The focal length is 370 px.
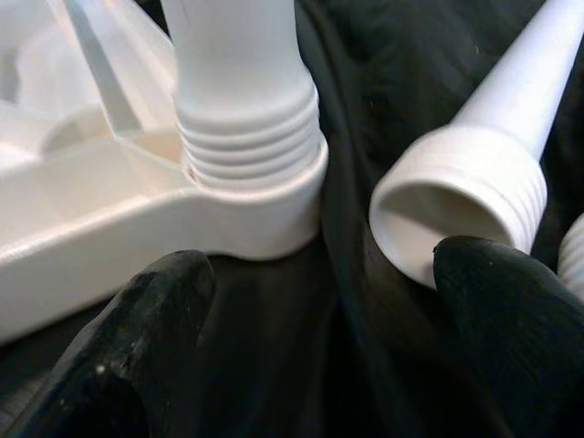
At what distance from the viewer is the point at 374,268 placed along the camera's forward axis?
12.7 centimetres

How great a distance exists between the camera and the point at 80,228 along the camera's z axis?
0.376 ft

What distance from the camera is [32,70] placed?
24.2 centimetres

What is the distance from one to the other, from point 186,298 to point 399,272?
2.92 inches

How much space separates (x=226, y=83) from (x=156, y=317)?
66 millimetres

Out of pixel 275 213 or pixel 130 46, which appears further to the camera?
pixel 130 46

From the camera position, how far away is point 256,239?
0.442 feet

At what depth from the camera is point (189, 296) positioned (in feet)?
0.267

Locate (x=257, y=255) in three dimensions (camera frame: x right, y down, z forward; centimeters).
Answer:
(-1.3, 1.6, 14.1)

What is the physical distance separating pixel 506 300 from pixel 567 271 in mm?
56

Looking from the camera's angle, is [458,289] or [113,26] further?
[113,26]

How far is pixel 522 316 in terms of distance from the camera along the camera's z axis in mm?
66

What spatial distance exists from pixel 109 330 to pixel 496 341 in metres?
0.070

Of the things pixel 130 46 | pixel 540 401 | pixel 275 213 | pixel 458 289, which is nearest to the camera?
pixel 540 401

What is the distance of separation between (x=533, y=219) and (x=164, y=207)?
0.108 metres

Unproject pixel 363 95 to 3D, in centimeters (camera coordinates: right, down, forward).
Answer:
(3.7, -6.2, 19.3)

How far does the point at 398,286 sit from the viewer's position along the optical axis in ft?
0.404

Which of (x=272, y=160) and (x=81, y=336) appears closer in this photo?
(x=81, y=336)

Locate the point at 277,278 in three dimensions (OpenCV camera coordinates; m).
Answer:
(-0.006, 0.024, 0.138)

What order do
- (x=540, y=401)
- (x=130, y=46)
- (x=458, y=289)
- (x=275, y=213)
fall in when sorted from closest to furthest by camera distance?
(x=540, y=401) < (x=458, y=289) < (x=275, y=213) < (x=130, y=46)

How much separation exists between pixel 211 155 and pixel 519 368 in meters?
0.093

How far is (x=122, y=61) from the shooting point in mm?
236

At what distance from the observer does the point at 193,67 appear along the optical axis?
103 mm
